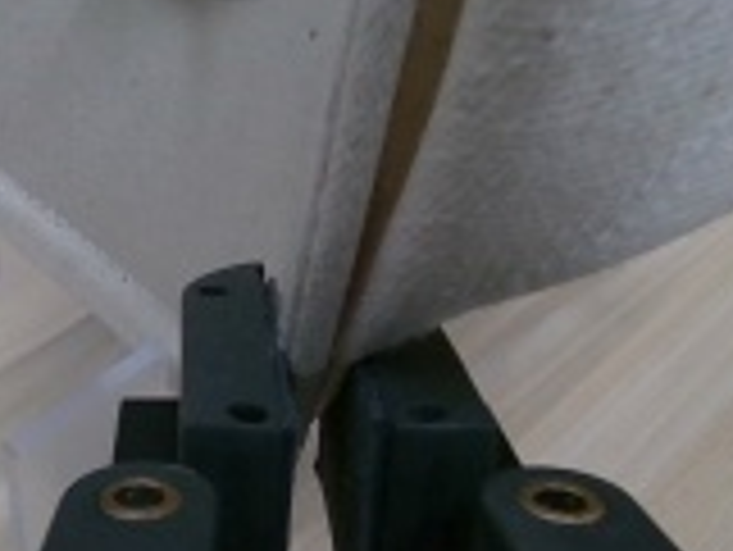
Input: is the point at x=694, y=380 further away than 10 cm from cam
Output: Yes
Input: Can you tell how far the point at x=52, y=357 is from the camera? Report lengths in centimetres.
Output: 22.8 cm
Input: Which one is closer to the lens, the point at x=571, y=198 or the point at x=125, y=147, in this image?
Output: The point at x=571, y=198
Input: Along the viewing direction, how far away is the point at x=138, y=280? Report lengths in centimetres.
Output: 16.8 cm
